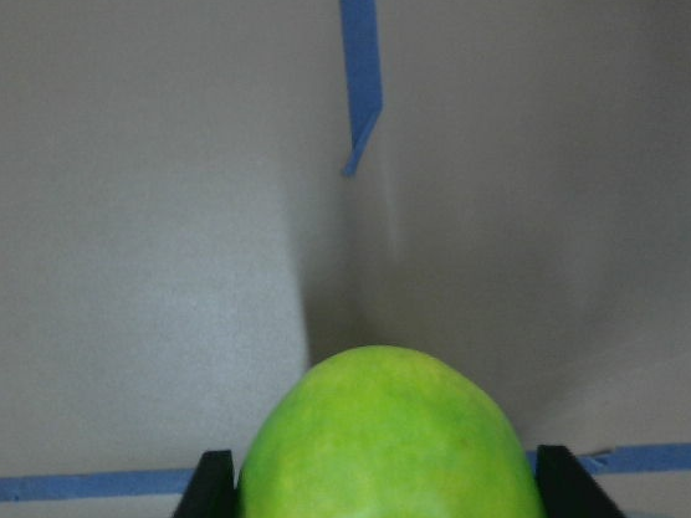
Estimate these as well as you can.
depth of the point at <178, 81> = 174 millimeters
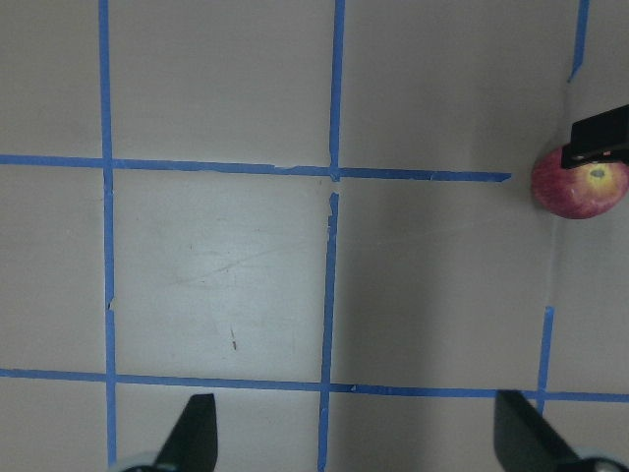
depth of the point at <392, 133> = 468 millimeters
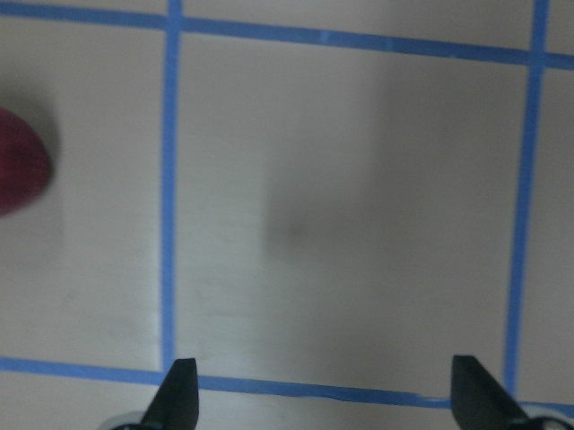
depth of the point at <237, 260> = 281 millimeters
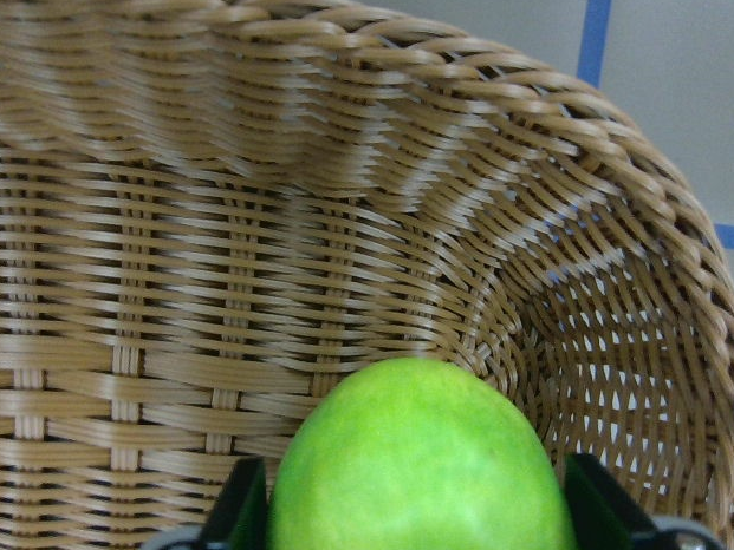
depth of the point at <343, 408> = 154 millimeters
